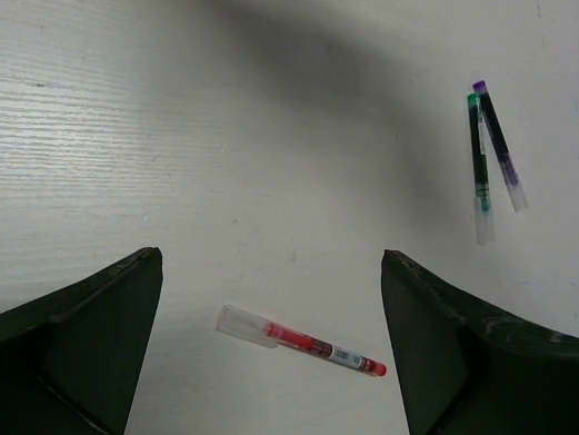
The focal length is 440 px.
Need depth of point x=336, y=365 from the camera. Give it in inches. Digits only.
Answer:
12.1
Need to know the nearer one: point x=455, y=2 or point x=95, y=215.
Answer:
point x=95, y=215
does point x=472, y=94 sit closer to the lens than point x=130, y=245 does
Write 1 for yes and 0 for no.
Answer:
0
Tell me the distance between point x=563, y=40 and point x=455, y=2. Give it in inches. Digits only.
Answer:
9.1
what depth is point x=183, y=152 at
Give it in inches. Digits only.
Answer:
9.8
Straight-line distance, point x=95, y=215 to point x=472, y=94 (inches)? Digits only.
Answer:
14.0
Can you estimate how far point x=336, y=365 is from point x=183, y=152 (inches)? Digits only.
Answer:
7.0
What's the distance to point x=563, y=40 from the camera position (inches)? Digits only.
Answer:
21.3
